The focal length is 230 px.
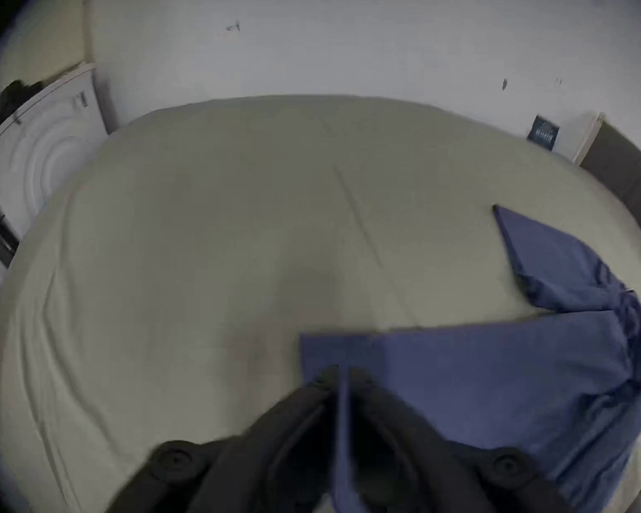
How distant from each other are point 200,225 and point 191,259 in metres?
0.04

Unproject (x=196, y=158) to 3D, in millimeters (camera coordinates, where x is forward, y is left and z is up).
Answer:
(323, 201, 158)

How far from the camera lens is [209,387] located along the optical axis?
128 millimetres

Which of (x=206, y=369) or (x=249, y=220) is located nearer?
(x=206, y=369)

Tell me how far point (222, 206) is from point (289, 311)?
5.79 inches

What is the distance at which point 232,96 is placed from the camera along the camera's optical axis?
0.68 m

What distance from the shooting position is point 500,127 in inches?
25.96

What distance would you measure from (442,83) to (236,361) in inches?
37.14

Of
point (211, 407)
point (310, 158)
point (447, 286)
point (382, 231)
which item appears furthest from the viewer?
point (310, 158)

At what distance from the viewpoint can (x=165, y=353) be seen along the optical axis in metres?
0.14

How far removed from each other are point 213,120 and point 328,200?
43.2cm

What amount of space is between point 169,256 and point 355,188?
0.686 feet

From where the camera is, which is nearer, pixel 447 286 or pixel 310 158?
pixel 447 286

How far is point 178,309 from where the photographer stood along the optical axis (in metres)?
0.16

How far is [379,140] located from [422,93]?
1.727 feet

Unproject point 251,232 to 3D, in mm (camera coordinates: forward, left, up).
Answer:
(214, 64, 23)

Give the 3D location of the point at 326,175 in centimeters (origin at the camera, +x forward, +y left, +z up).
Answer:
(27.6, -0.5, 9.9)

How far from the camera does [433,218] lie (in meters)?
0.23

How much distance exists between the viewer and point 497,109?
0.61 m

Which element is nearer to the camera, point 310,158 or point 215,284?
point 215,284

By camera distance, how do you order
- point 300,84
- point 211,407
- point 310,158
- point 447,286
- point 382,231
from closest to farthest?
point 211,407
point 447,286
point 382,231
point 310,158
point 300,84

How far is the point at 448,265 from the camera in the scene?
190mm

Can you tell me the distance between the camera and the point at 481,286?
0.575 ft
